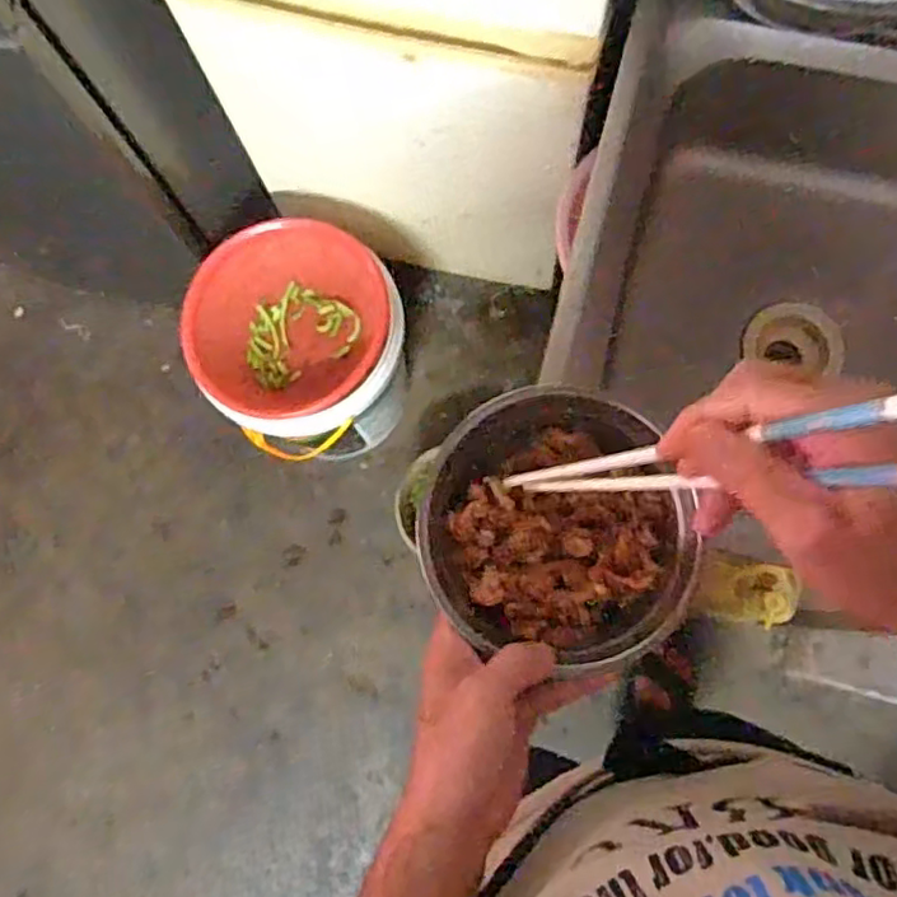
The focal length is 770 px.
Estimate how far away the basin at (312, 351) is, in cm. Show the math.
Opposite edges: (180, 318), (393, 318)
Physical size ≈ 33.3 cm
Size in pixels = 393 − 180 = 213 px
Distance from the camera = focal length × physical size ÷ size in pixels = 770 × 33.3 ÷ 213 = 120.4 cm
